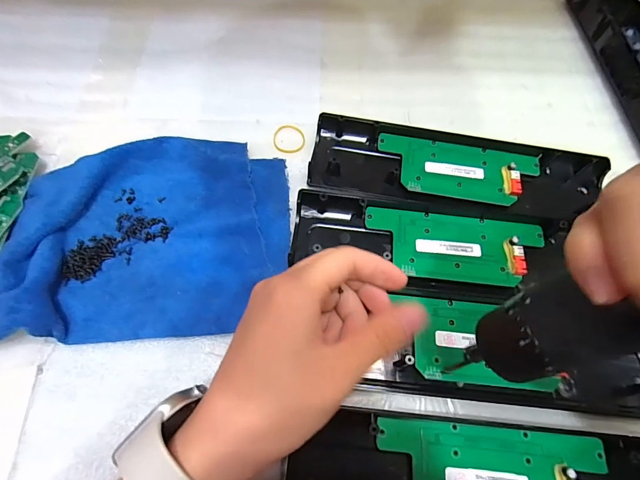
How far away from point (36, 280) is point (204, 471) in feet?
0.594

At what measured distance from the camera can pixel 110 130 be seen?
323 millimetres

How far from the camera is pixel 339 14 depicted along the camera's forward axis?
0.396 meters

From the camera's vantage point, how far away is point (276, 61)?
1.176ft

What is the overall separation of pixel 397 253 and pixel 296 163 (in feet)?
0.380

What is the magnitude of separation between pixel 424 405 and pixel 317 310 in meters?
0.124

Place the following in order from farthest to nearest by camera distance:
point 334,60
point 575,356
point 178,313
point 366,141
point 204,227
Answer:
point 334,60
point 366,141
point 204,227
point 178,313
point 575,356

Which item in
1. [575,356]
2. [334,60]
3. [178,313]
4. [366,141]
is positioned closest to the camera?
[575,356]

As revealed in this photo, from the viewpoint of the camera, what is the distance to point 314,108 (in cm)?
34.1

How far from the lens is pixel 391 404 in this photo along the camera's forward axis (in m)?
0.236

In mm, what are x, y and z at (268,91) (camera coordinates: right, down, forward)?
(-49, -141, 343)

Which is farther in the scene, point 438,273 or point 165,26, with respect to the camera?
point 165,26

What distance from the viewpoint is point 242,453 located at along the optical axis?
146mm

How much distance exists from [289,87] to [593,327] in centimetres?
31.2

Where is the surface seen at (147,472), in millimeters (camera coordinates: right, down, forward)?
(-70, 94, 146)

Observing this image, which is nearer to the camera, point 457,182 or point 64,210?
point 64,210

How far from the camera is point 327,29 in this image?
38.4 cm

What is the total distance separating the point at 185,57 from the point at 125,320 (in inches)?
10.03

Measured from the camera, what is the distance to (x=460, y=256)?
0.272 m

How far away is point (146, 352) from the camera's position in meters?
0.243

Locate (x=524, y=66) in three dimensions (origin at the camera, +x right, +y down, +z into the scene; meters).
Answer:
(0.205, -0.175, 0.363)

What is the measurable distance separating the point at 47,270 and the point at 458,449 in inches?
11.41

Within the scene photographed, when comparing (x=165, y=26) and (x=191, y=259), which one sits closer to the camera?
(x=191, y=259)
